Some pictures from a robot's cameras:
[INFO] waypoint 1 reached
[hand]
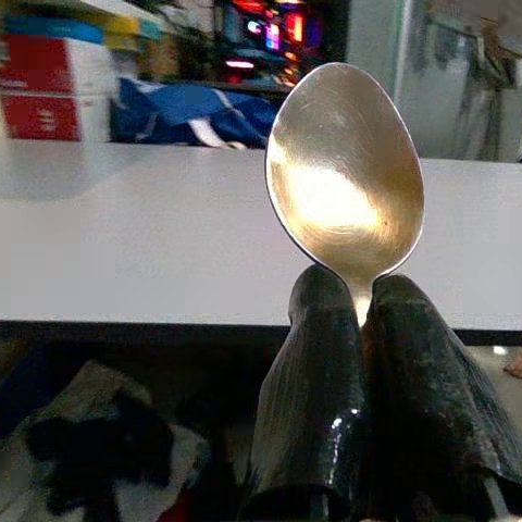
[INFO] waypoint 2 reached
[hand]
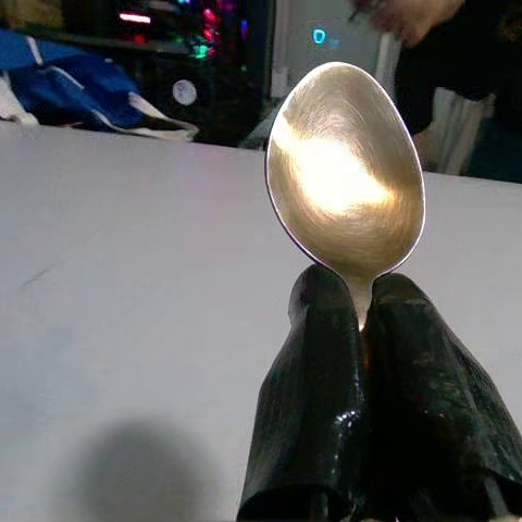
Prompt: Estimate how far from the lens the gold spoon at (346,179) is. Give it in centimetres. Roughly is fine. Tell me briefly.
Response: About 12 cm from the camera.

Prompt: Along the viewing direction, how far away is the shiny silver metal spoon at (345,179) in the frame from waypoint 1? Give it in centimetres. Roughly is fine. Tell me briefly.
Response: 12 cm from the camera.

